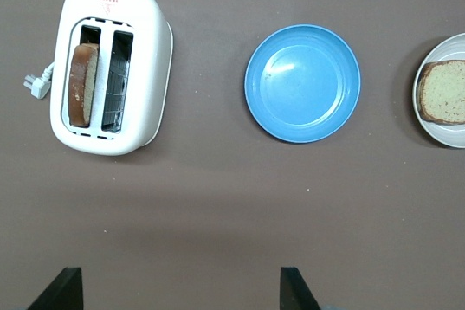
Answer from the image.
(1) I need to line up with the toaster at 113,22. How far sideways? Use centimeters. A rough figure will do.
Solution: 11 centimeters to the left
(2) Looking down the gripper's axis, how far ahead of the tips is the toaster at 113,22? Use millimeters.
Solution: 279 millimeters
